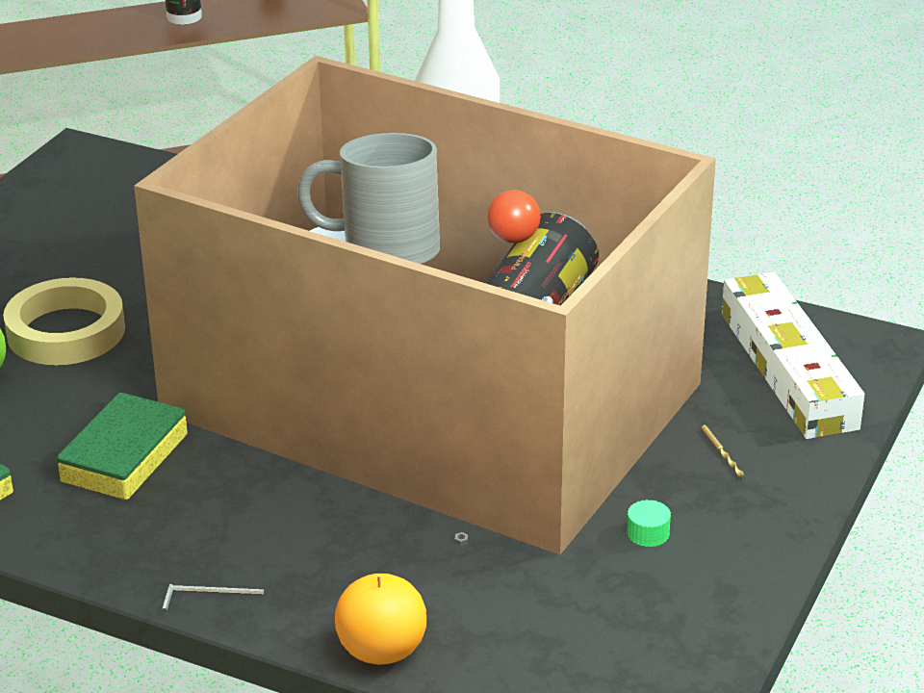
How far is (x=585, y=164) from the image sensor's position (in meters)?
1.713

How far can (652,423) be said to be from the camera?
169.7cm

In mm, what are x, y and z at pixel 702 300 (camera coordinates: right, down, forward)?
(199, -38, 1723)

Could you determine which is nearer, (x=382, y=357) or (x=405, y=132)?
(x=382, y=357)

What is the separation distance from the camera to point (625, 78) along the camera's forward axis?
3.638 meters

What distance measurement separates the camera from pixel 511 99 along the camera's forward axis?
357.6cm

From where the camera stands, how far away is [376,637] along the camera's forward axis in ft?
4.784

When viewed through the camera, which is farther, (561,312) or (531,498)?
(531,498)

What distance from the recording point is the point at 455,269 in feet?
6.048

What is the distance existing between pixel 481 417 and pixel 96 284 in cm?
47.6

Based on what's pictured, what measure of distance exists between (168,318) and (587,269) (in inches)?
13.49

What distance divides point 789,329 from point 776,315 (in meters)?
0.024

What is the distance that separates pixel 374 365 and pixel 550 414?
0.151m

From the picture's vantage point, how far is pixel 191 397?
1.719m

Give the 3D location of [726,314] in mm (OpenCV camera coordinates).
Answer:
(236, -29, 1854)

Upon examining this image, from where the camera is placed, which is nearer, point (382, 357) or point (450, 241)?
point (382, 357)

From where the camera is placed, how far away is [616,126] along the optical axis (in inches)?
137.49
